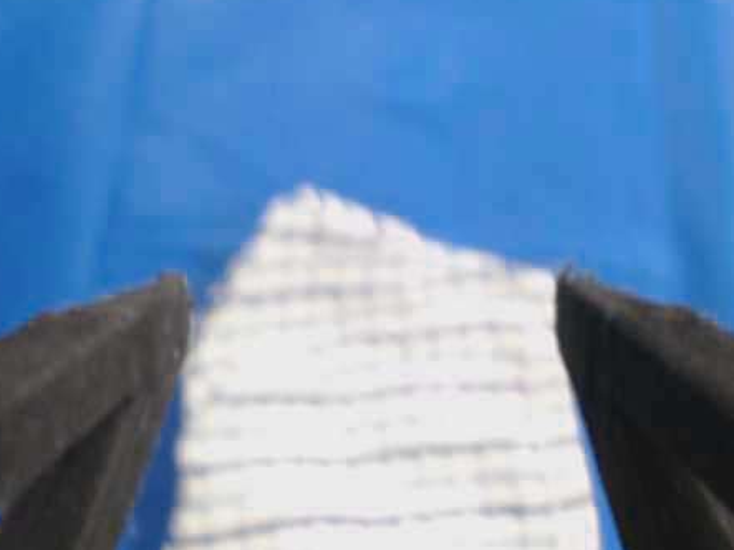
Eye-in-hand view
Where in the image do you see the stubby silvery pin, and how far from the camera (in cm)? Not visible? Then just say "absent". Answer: absent
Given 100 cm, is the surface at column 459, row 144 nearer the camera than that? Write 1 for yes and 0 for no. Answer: 1
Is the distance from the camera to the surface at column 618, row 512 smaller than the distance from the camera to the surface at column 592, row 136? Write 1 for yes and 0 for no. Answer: 1
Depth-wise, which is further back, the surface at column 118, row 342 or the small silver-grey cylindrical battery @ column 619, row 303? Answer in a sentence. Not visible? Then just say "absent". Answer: absent
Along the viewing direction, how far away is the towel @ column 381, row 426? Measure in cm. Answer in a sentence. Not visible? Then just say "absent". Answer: The distance between the lens and the towel @ column 381, row 426 is 44.4 cm.
